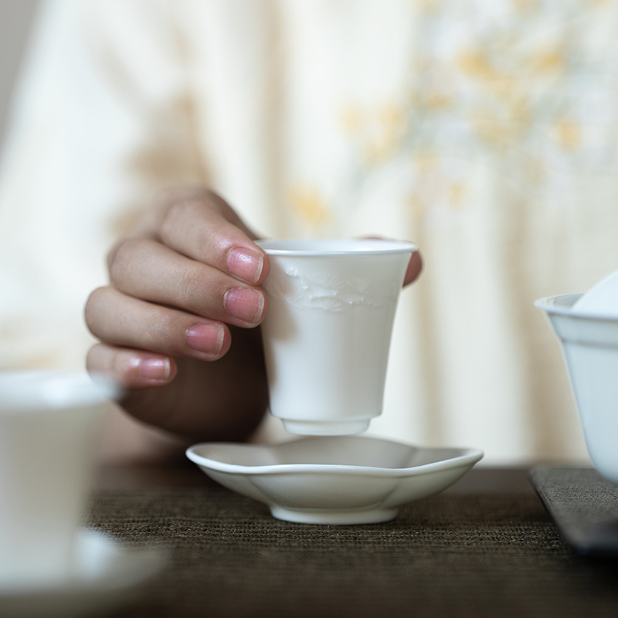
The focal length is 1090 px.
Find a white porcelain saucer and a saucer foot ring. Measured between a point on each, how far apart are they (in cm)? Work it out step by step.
White porcelain saucer: at (333, 475), depth ≈ 36.3 cm
Saucer foot ring: at (333, 515), depth ≈ 37.7 cm
Difference across the image ≈ 1.6 cm
Depth difference = 37.7 − 36.3 = 1.4 cm
Straight-line distance = √(difference across the image² + depth difference²) = √(1.6² + 1.4²) = 2.1 cm
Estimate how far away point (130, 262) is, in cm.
44.8
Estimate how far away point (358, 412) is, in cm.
38.6
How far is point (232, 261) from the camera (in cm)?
38.8
